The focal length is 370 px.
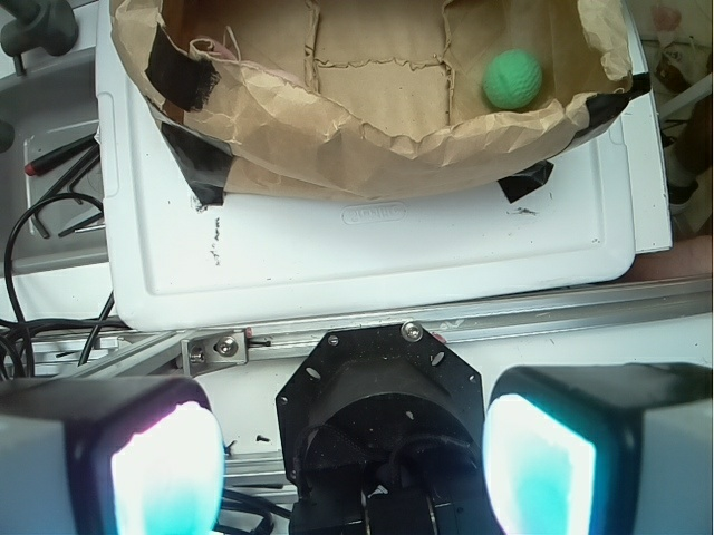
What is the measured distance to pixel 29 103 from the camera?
0.964ft

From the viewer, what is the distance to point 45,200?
28.6cm

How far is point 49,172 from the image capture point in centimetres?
29.1

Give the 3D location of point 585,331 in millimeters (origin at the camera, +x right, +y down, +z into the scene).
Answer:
(191, 46, 276)

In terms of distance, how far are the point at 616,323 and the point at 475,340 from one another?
0.116 m

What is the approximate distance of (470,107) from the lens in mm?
291

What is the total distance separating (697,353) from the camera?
0.903ft

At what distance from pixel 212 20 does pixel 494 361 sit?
34.9 cm

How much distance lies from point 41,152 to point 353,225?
0.271m

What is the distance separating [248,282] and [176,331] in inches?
2.60

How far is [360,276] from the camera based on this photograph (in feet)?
0.912

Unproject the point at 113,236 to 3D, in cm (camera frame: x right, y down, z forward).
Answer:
(-17.3, -2.8, 27.6)

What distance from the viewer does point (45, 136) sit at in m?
0.292

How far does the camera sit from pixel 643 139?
0.286 metres
